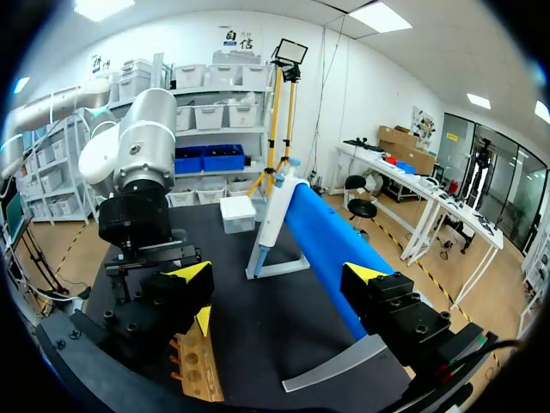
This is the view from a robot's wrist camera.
measured depth of the pipette at (x=272, y=206) (m) = 0.27
more remote of the spot at pixel (x=210, y=323) and the spot at pixel (x=235, y=101) = spot at pixel (x=235, y=101)
how much farther the spot at pixel (x=395, y=185) is than the spot at pixel (x=262, y=77) (m) = 1.24
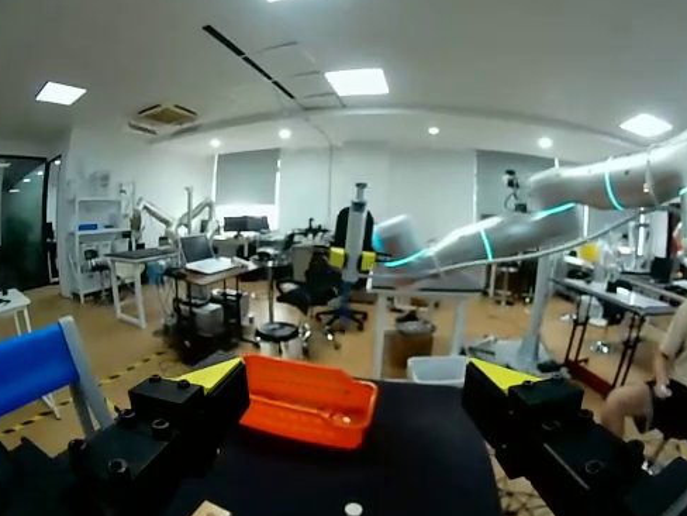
measured depth of the spot at pixel (x=492, y=161) (m) = 4.66
more remote of the orange bin at (x=307, y=396) and the small white stopper at (x=354, y=511) = orange bin
how much farther the spot at pixel (x=380, y=123) is than the spot at pixel (x=266, y=58) (m) = 1.66
